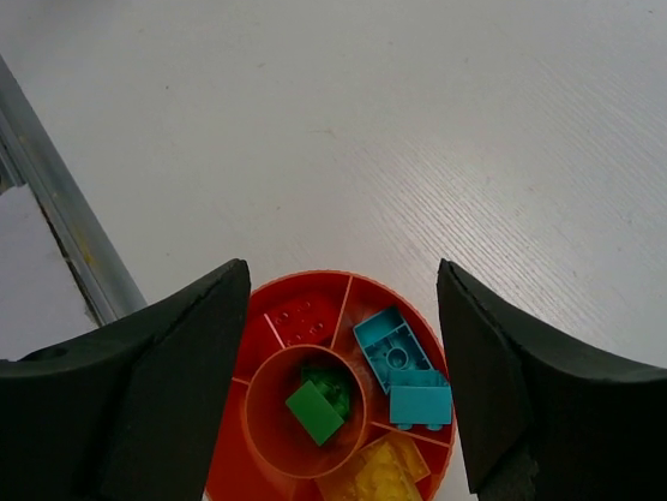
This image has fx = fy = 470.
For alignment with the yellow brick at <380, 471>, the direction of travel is right.
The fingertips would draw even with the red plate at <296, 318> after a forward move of five centimetres.
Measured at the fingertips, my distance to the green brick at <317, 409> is fourteen centimetres.
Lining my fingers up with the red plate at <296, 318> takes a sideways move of three centimetres to the left.
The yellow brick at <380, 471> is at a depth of twenty-five centimetres.
